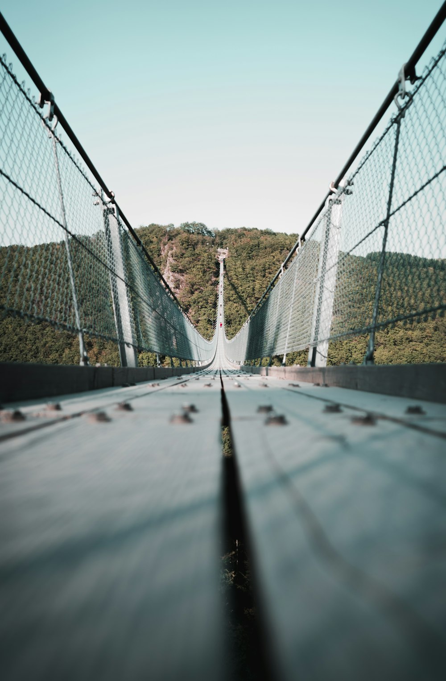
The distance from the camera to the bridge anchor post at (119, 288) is 3.38 meters.
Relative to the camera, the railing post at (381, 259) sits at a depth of 2.24 meters.
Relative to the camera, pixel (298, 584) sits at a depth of 0.71 meters.
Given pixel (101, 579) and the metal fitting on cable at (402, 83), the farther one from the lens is the metal fitting on cable at (402, 83).
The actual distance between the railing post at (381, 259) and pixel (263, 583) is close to 1.80 meters.
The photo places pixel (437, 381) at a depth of 1.55 meters.
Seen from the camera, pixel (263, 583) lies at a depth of 0.71 meters.
